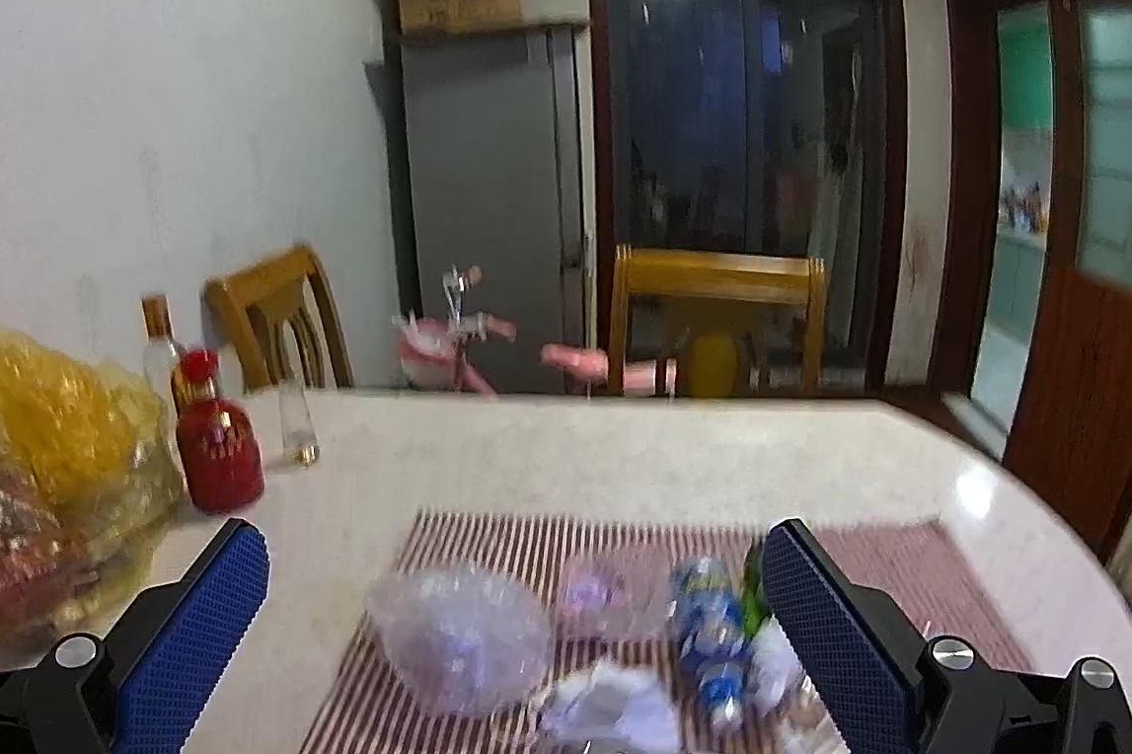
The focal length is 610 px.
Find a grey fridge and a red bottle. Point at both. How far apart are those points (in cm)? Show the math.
Grey fridge: at (490, 104), depth ≈ 188.6 cm
Red bottle: at (221, 460), depth ≈ 64.3 cm
Gap across the image ≈ 97.5 cm
Depth gap = 188.6 - 64.3 = 124.3 cm
Total distance = sqrt(gap across the image^2 + depth gap^2) = sqrt(97.5^2 + 124.3^2) = 158.0 cm
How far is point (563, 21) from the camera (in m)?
1.72
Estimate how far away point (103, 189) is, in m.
0.76
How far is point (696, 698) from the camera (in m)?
0.40
